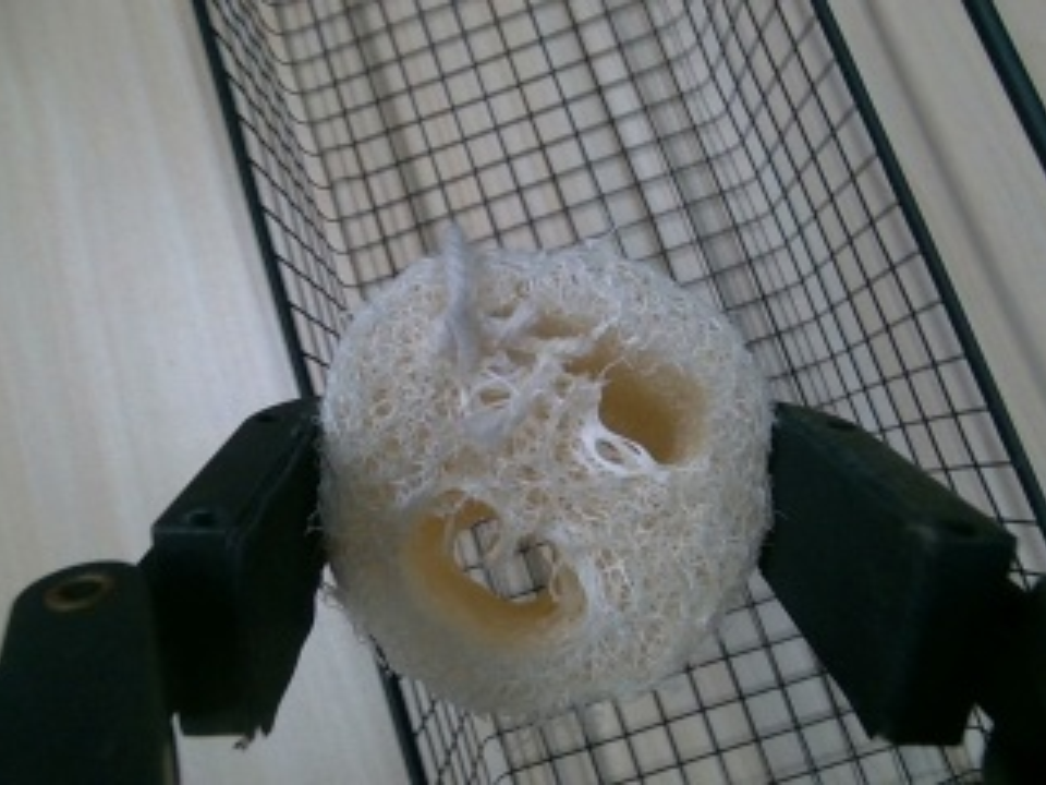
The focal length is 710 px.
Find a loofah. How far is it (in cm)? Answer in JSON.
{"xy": [547, 413], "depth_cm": 7.6}
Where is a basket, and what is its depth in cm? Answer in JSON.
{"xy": [658, 125], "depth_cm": 24.9}
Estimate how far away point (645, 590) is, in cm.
7.5
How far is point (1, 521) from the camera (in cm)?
25.8
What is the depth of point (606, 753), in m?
0.226
